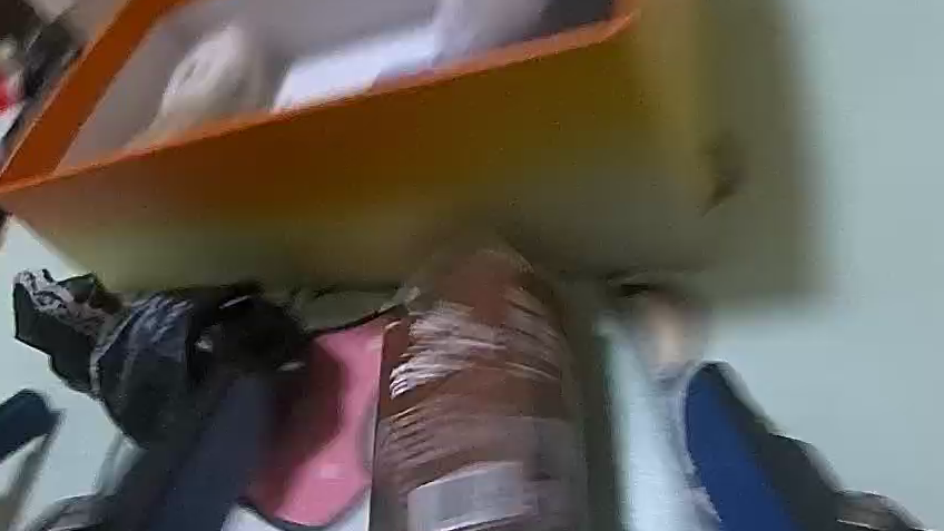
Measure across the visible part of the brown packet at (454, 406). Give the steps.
True span ≈ 4.1 cm
Edge pixels: (379, 406), (581, 406)
Apparent span = 581 − 379 = 202 px
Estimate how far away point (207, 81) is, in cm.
28.3
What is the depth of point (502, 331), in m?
0.14
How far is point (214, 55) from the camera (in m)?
0.29
